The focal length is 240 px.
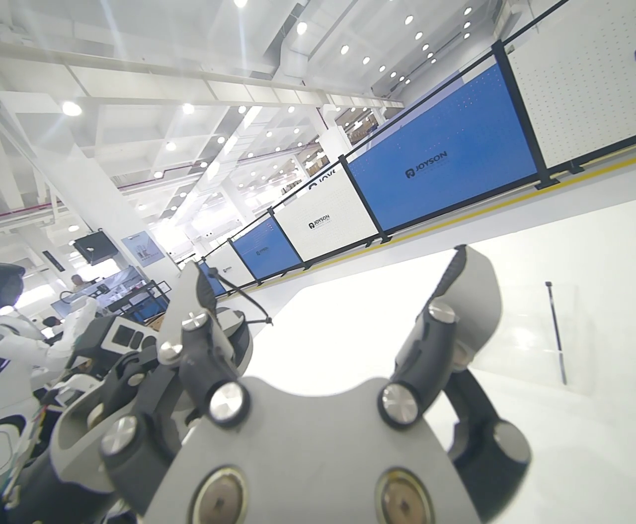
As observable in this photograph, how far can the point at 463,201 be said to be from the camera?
2121mm

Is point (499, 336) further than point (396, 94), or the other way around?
point (396, 94)

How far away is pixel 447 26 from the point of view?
5.198 metres

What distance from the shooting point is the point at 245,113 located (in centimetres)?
546.8

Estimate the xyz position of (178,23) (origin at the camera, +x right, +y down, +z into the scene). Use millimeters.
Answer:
(-2463, -3960, 3825)

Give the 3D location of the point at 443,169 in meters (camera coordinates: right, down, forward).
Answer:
(1.151, -0.757, 2.075)

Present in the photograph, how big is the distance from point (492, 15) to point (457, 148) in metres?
5.798

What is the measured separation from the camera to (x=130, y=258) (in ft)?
14.946

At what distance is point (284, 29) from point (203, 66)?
6.138ft

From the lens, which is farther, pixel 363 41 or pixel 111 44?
pixel 363 41

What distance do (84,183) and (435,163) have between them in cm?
600.0

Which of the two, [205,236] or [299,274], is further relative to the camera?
[205,236]

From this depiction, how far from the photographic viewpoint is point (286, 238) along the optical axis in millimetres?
3415

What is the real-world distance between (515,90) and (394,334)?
217.6 centimetres

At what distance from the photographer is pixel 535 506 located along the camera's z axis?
0.145 metres

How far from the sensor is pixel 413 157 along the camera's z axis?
7.050 ft

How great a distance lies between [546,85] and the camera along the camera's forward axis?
1441 mm
